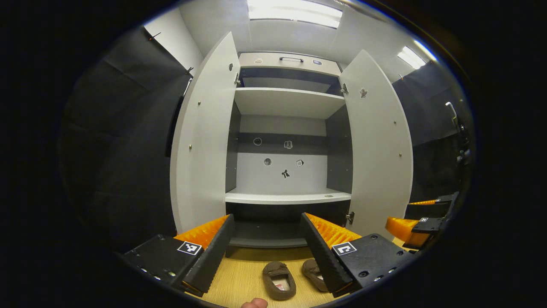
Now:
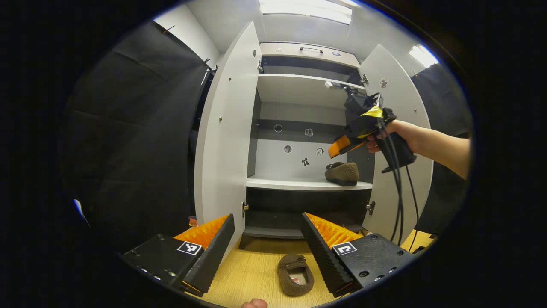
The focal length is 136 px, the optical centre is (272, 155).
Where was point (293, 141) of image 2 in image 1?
[273, 154]
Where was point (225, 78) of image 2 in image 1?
[194, 103]
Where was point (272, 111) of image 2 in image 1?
[252, 124]
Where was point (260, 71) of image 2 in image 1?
[237, 84]
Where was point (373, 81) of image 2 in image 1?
[353, 90]
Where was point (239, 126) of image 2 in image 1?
[213, 146]
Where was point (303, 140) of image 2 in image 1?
[282, 152]
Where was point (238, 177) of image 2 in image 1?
[216, 192]
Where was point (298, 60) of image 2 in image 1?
[277, 71]
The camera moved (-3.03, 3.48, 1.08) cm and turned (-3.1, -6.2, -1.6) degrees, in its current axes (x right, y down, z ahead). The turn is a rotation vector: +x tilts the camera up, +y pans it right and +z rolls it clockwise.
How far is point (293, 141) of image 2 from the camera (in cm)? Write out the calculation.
Same point in image 1: (273, 154)
Lens distortion: small
With the camera's turn undone = (273, 154) rotated by (3.1, 6.2, 1.6) degrees = (288, 147)
Parallax in y = 147 − 141 = 6 px, too small to triangulate
Depth ≈ 71.7 cm
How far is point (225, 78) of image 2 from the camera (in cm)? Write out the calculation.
Same point in image 1: (194, 103)
Lens distortion: too large to triangulate
Depth ≈ 19.4 cm
